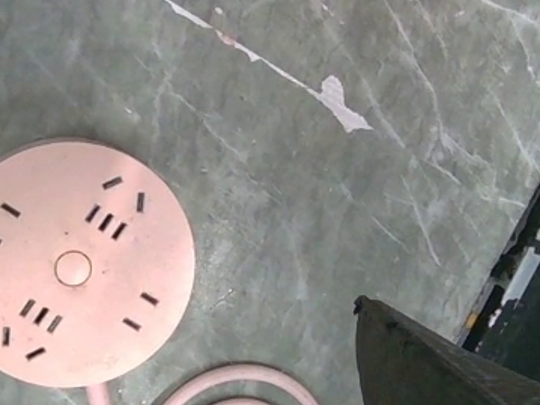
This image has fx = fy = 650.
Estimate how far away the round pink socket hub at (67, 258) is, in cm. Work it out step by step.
True size ≈ 10.0 cm
Endpoints: (10, 155), (130, 370)
Apparent size = √((130 − 10)² + (370 − 155)²) = 246 px
Distance from the camera = focal length × true size ÷ apparent size = 650 × 10.0 ÷ 246 = 26.4 cm
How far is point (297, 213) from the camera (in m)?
0.31
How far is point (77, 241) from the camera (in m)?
0.26
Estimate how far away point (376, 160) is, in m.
0.32
